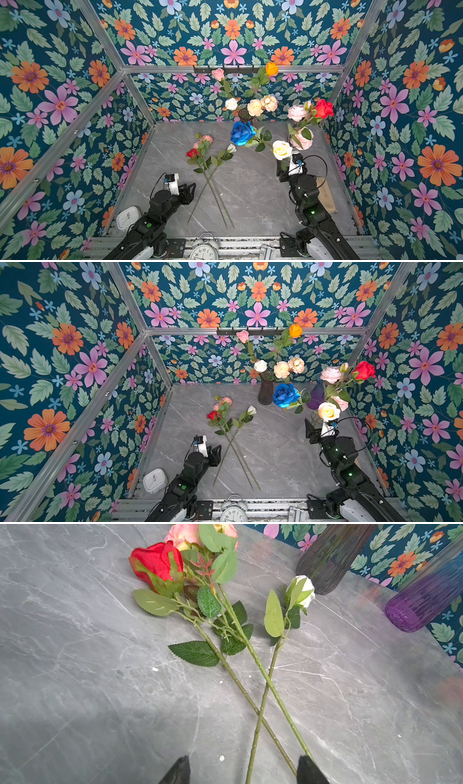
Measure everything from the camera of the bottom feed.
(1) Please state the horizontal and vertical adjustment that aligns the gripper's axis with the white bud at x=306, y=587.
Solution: 108 millimeters to the right, then 32 millimeters up
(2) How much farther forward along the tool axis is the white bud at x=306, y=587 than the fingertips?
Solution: 288 millimeters
